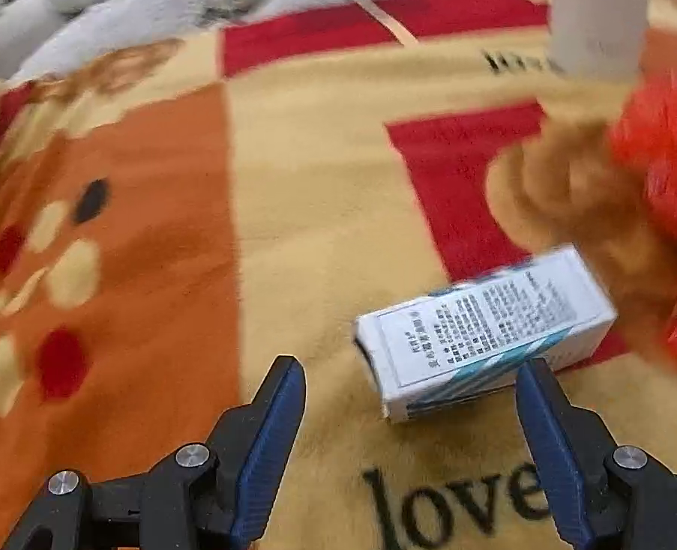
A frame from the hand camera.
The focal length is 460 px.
* **greater camera distance (the surface at x=458, y=480, the surface at x=529, y=100):** The surface at x=529, y=100.
* **distant one of the surface at x=569, y=67, the surface at x=208, y=349:** The surface at x=569, y=67.
* **pixel of the blanket:** x=296, y=187
